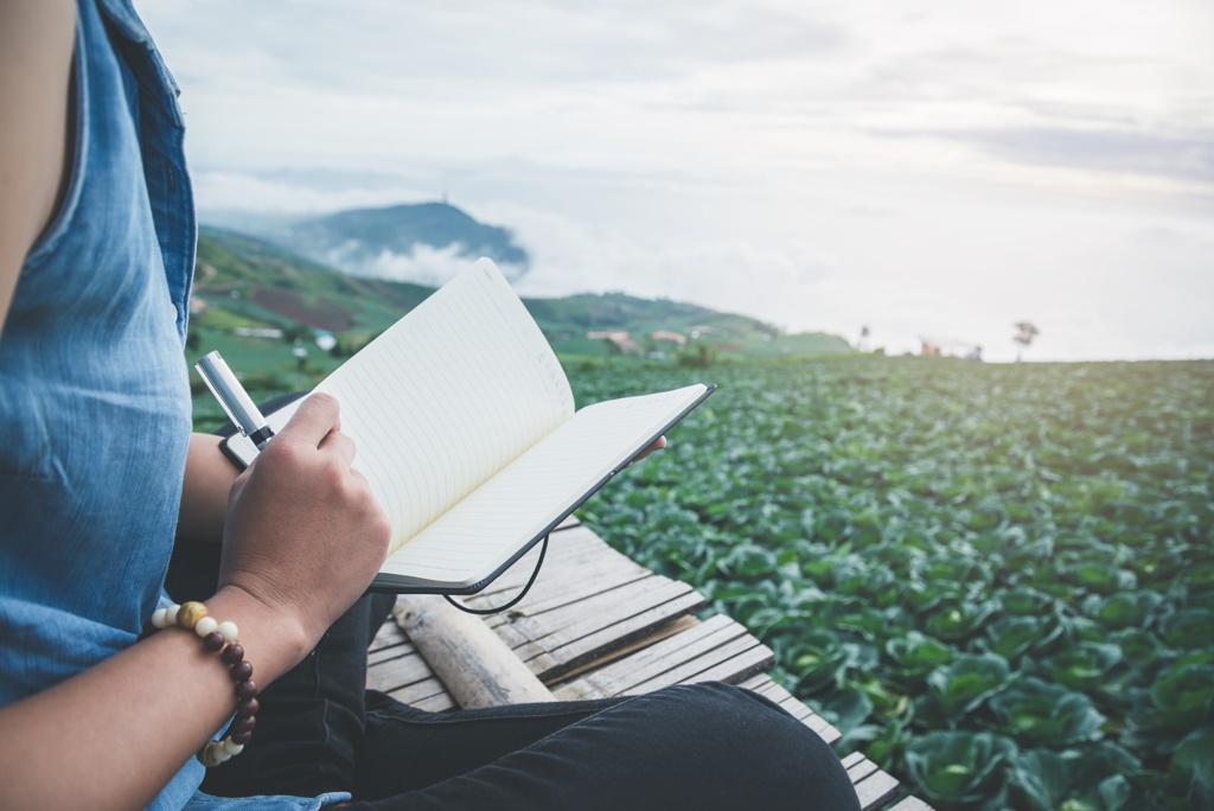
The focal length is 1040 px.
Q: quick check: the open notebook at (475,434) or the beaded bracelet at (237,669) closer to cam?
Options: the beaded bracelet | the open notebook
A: the beaded bracelet
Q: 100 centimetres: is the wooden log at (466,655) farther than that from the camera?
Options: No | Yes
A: No
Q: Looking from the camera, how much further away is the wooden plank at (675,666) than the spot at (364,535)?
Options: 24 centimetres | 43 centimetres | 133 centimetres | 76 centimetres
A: 43 centimetres
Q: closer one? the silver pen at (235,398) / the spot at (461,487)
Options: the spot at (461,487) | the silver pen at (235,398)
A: the silver pen at (235,398)
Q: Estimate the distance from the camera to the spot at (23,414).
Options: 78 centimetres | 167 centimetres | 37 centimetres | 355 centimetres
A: 37 centimetres
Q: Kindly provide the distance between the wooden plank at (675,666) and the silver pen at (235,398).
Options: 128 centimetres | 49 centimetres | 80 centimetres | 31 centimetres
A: 49 centimetres
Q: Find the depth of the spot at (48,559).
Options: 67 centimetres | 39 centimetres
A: 39 centimetres
